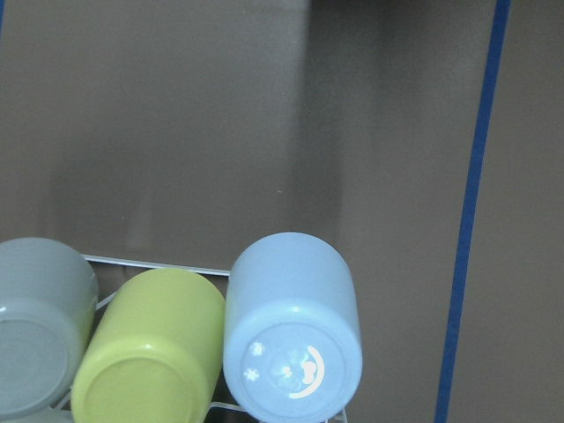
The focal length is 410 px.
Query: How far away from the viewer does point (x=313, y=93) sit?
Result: 0.325 metres.
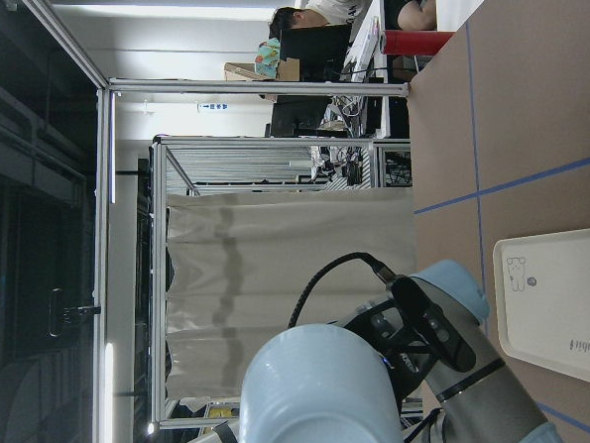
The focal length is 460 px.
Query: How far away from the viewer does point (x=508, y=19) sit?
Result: 0.875 metres.
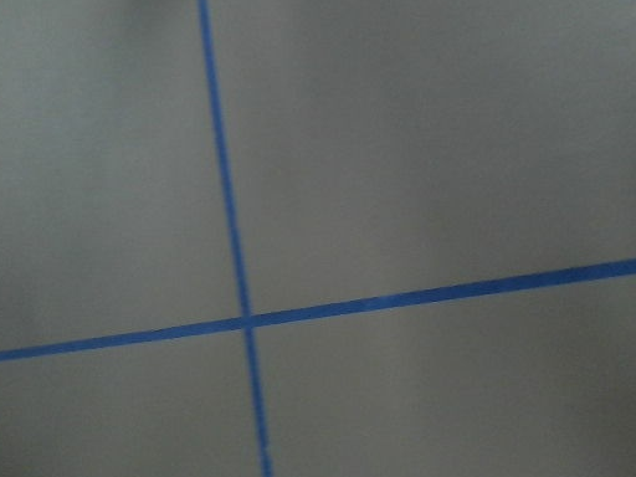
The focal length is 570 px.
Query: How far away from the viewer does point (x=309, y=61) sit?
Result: 0.465 metres.
